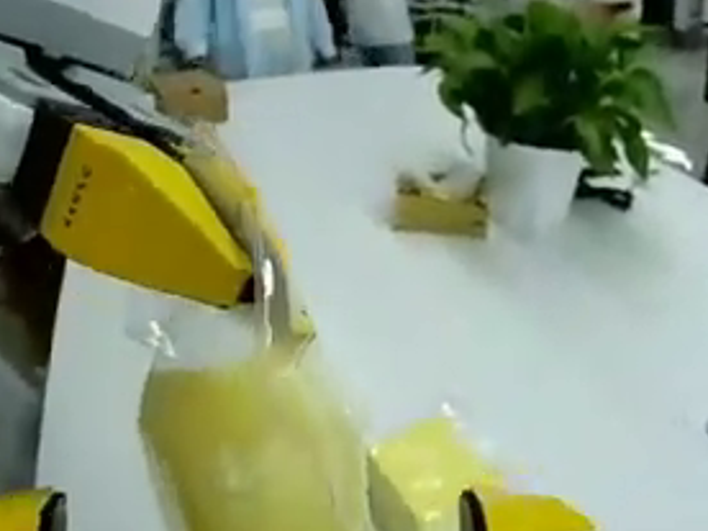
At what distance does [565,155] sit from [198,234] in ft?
2.285

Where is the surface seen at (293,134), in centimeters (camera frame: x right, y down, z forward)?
(-12.8, -28.9, 116.8)

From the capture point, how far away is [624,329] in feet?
1.876

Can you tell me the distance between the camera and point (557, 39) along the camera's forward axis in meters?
0.622

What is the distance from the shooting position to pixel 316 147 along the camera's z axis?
1097 millimetres

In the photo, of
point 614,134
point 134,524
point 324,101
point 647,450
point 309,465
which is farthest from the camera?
point 324,101

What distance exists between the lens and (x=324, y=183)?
91.6cm

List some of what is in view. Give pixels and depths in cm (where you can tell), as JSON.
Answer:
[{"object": "potted plant", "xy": [552, 91], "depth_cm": 64.4}, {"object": "clear bag", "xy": [244, 501]}, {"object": "white table", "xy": [668, 296], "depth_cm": 62.9}, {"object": "small box", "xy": [442, 201], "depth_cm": 73.3}]

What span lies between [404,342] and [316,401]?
0.454 m

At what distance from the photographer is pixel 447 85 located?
2.577 ft

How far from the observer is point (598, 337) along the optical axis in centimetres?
56.1

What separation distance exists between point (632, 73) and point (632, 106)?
45mm

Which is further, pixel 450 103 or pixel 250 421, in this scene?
pixel 450 103

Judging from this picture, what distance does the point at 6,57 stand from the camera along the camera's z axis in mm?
128

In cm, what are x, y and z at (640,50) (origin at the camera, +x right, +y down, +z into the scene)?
(40.9, -29.0, 63.8)

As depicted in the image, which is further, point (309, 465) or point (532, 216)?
point (532, 216)

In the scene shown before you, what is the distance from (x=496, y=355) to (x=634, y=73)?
43.6 centimetres

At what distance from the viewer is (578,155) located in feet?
2.321
